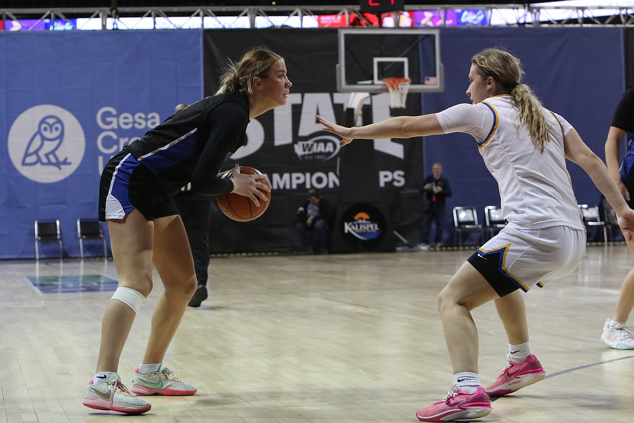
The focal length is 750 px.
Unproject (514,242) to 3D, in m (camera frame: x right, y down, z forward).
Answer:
(0.86, 0.14, 3.25)

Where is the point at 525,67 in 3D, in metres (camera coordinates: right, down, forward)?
(4.57, -3.15, 16.36)

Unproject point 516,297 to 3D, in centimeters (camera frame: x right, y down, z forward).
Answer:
(97, 42, 364)

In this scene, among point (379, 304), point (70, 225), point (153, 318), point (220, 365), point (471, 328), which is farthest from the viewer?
point (70, 225)

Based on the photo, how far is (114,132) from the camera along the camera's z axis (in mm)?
15156

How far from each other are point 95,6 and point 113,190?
18.3m

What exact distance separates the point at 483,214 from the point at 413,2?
485 centimetres

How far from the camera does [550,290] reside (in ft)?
27.0

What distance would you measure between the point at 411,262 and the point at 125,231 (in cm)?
951

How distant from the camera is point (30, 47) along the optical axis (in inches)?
588

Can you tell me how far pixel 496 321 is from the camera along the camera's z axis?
6.16 metres

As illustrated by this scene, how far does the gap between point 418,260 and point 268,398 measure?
966cm

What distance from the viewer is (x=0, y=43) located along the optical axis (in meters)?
14.9

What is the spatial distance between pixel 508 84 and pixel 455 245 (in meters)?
12.7

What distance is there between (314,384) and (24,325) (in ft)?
11.1

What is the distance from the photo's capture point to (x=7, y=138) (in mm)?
14852

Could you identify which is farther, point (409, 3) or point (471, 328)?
point (409, 3)

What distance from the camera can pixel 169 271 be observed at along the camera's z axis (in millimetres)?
3795

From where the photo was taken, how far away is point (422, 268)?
11531mm

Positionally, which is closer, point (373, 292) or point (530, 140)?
point (530, 140)

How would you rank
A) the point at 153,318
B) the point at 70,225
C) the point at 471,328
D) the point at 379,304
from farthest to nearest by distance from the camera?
the point at 70,225 → the point at 379,304 → the point at 153,318 → the point at 471,328

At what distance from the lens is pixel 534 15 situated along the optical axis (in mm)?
15984

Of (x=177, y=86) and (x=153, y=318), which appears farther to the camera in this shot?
(x=177, y=86)
